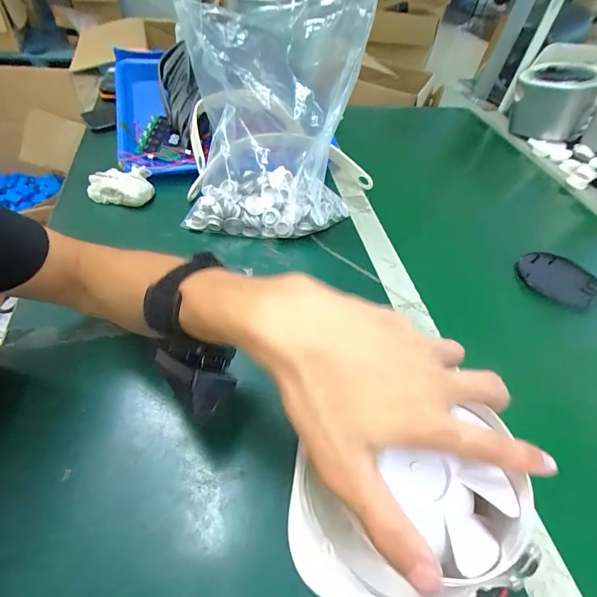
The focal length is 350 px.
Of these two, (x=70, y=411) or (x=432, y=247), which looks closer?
(x=70, y=411)

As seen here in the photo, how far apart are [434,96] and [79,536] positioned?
6.852 feet

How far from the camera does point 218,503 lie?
26.0 cm

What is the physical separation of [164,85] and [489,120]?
2.444 feet

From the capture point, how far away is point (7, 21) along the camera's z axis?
6.341ft

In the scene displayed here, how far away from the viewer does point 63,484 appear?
25.9 cm

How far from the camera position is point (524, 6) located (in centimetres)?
69.2

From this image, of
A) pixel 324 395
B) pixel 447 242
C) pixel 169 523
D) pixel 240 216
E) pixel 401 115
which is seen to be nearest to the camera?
pixel 324 395

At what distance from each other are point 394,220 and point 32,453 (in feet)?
3.39

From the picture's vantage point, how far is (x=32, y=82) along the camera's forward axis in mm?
1242

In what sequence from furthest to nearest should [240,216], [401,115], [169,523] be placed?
1. [401,115]
2. [240,216]
3. [169,523]

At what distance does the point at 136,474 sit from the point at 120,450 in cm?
2.4

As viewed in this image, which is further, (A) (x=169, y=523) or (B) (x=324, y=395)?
(A) (x=169, y=523)

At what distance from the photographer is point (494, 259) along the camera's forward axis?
3.189 feet

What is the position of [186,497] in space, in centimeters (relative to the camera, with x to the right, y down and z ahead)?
(-8.4, 15.0, 26.1)

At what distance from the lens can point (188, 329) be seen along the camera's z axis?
20.9 centimetres

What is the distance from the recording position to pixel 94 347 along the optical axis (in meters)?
0.33

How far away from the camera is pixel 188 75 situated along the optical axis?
20.76 inches

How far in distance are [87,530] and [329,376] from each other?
0.23 m

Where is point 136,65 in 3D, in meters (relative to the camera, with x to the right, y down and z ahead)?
(-0.264, -0.378, 0.563)

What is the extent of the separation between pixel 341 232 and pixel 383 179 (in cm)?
57.2

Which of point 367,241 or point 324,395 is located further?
point 367,241

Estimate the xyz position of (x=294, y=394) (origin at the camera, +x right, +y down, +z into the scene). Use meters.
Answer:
(-0.002, 0.045, 0.162)
